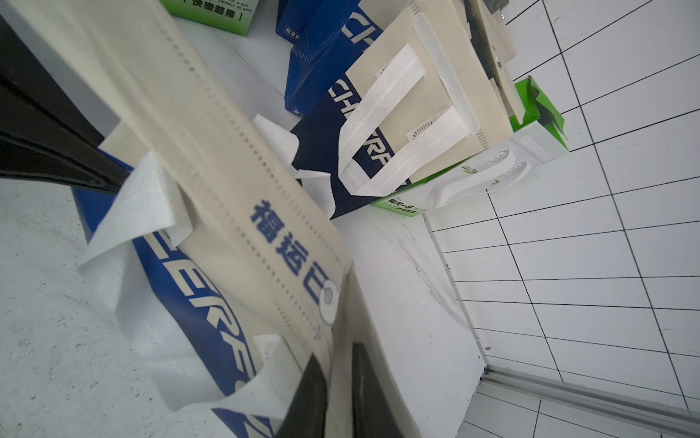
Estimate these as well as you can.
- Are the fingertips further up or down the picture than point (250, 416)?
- up
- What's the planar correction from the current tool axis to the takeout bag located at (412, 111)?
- 0.060 metres right; 0.071 metres up
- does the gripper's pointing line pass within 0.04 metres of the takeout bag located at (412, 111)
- no
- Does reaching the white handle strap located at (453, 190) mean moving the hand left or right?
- right
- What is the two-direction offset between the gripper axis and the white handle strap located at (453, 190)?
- 0.164 metres right; 0.039 metres down
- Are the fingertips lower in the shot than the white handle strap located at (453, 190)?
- yes
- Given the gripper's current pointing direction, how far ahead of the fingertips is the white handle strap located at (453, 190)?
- 0.280 metres
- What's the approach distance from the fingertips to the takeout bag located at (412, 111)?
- 0.164 metres
